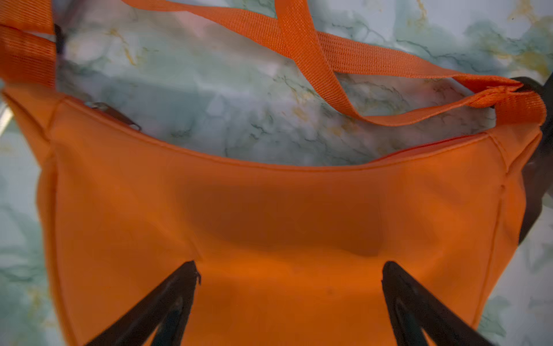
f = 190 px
Before grasping the strap at (323, 54), what lateral and vertical alignment move is needed? In centimetres, please. Number only. Use signs: + is left and down. (-2.4, -9.0)
Along the direction of approach, how far does the strap at (323, 54) lie ahead of the tips? In centimetres, please. Number only. 7.8
